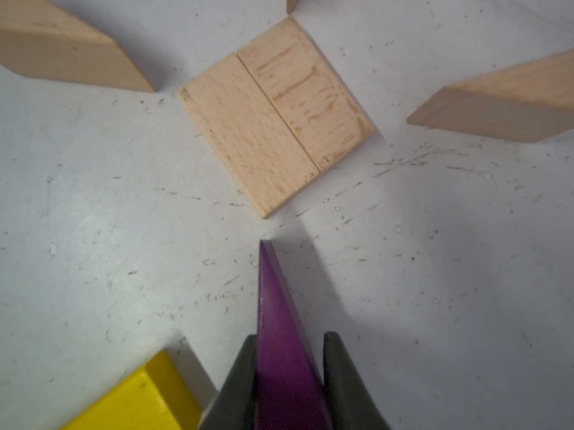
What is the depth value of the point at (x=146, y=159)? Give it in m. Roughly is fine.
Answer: 0.11
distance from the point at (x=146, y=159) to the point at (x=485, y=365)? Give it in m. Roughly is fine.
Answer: 0.18
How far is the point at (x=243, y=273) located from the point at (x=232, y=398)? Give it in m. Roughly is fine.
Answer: 0.05
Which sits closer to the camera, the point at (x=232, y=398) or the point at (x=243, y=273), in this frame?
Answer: point at (x=232, y=398)
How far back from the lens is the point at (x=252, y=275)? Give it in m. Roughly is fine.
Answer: 0.11
